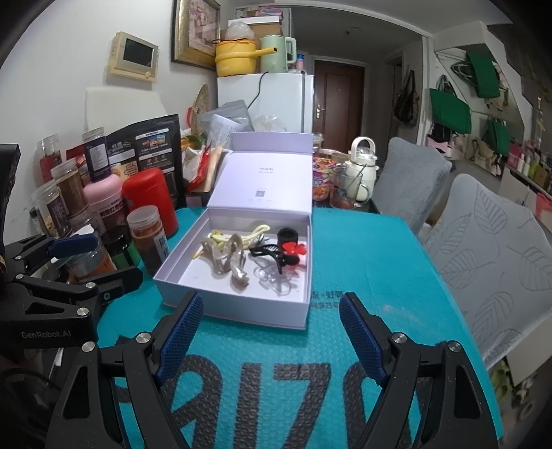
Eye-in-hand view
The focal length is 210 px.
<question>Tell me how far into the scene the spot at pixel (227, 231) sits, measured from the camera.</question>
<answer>46.1 cm</answer>
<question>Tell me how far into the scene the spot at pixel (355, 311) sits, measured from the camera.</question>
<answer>9.8 cm</answer>
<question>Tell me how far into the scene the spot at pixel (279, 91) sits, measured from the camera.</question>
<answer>89.7 cm</answer>
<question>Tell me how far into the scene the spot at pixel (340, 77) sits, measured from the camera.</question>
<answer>286.0 cm</answer>
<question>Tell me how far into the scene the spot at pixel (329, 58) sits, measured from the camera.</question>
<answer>261.3 cm</answer>
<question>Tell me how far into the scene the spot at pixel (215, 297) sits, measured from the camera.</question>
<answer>25.9 cm</answer>
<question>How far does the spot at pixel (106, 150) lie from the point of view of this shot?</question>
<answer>33.4 cm</answer>
